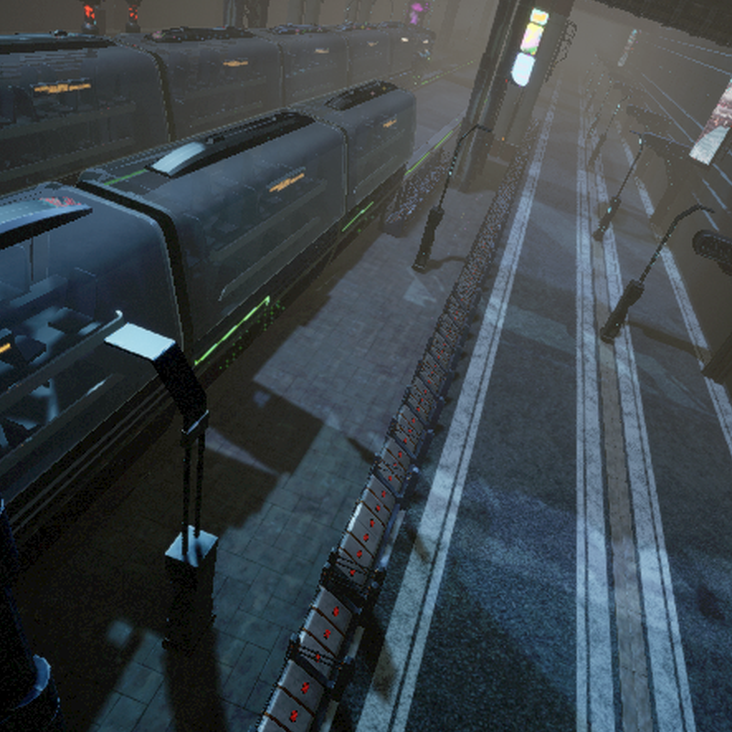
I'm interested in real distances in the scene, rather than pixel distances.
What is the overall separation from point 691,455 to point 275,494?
12.1m

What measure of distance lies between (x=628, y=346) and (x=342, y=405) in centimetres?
1206

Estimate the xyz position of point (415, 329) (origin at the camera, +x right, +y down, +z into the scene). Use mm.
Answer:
(1671, -1203, 16945)

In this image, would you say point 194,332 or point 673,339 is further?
point 673,339

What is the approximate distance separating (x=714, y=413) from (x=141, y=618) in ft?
57.0

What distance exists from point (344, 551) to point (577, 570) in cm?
523

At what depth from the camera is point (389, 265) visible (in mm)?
19905

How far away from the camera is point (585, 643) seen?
996cm

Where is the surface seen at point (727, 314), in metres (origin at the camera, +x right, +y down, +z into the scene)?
(14.90, -2.11, 20.07)

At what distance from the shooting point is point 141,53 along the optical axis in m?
17.1

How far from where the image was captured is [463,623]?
32.3 ft

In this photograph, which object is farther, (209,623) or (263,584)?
(263,584)

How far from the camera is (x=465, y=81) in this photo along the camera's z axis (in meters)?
64.1

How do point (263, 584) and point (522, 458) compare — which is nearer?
point (263, 584)

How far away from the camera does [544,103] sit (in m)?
59.9

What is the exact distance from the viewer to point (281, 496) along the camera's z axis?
443 inches

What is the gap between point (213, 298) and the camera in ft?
42.2

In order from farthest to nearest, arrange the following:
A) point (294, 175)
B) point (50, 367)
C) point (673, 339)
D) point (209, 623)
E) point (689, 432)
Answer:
1. point (673, 339)
2. point (689, 432)
3. point (294, 175)
4. point (209, 623)
5. point (50, 367)

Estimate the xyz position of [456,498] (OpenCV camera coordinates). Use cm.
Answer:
(213, 299, 1205)

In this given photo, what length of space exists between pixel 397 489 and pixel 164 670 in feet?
16.6

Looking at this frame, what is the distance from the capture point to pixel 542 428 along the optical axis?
47.5 feet

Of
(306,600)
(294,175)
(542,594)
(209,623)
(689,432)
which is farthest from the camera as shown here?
(689,432)

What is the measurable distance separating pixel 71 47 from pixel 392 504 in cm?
1493
